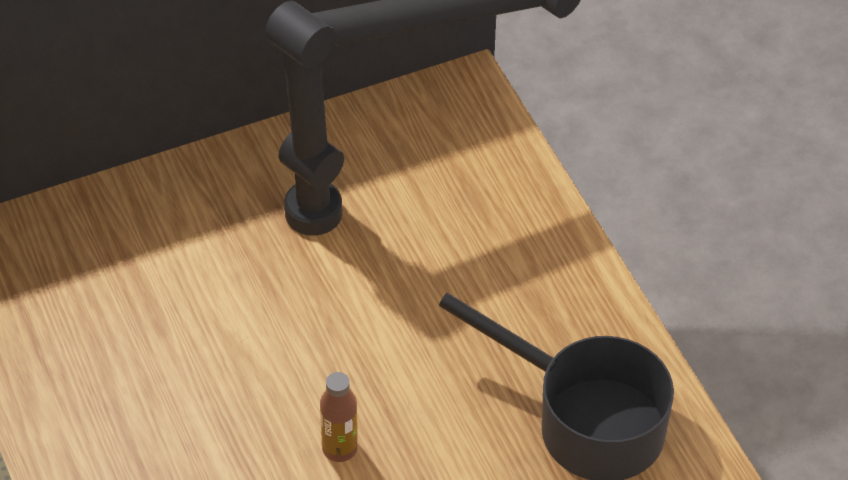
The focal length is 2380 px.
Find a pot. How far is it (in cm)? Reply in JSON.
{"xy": [593, 399], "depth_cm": 318.6}
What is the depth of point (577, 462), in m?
3.089
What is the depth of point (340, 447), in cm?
309.7
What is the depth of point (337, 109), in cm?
351.9
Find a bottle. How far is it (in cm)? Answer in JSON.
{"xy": [338, 419], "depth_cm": 304.8}
